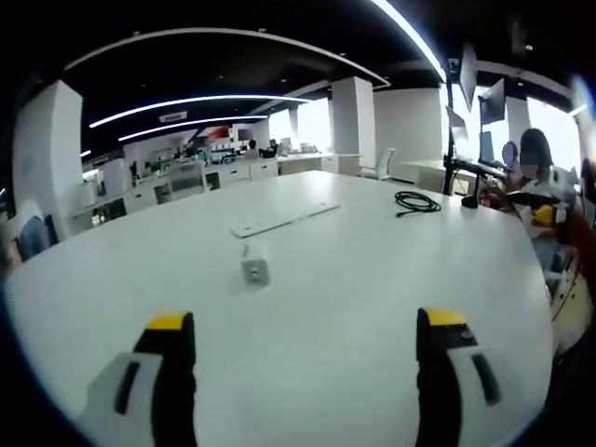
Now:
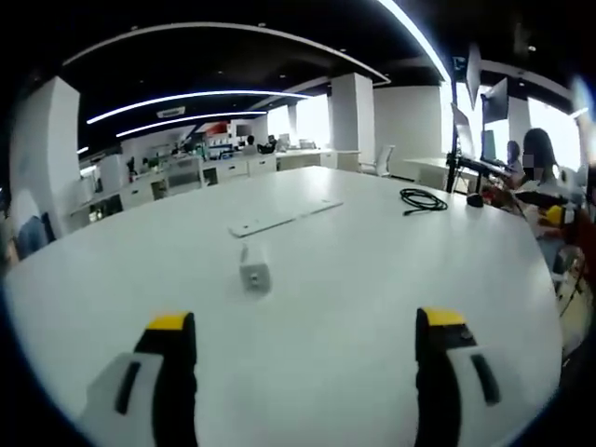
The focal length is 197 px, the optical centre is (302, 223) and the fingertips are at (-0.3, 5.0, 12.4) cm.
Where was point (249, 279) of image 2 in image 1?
[249, 279]
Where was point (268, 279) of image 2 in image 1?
[268, 279]
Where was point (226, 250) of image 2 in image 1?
[228, 250]
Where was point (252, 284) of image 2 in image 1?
[253, 283]
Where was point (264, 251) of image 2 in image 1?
[264, 252]
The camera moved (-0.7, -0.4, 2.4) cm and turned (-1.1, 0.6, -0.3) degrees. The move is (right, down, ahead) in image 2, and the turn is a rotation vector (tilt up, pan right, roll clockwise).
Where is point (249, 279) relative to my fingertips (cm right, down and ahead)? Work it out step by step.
In image 1: (249, 279)
Lens distortion: small
Corrected for the turn = (249, 279) rotated by (1.1, -0.6, 0.3) degrees = (247, 275)
Shift in y = 275 - 279 = -4 px, too small to triangulate
Estimated depth ≈ 21.8 cm
Right of the camera ≈ -6.3 cm
Down from the camera ≈ 6.6 cm
From the fingertips = (right, down, depth) - fingertips = (-6.3, 6.6, 21.8) - (-0.3, 5.0, 12.4) = (-6.0, 1.6, 9.4) cm
Between the fingers? no
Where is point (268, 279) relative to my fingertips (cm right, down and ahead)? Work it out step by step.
In image 1: (268, 279)
Lens distortion: small
Corrected for the turn = (268, 279) rotated by (1.1, -0.6, 0.3) degrees = (266, 275)
Shift in y = 275 - 279 = -4 px, too small to triangulate
Estimated depth ≈ 22.2 cm
Right of the camera ≈ -4.0 cm
Down from the camera ≈ 6.6 cm
From the fingertips = (right, down, depth) - fingertips = (-4.0, 6.6, 22.2) - (-0.3, 5.0, 12.4) = (-3.7, 1.6, 9.8) cm
Between the fingers? no
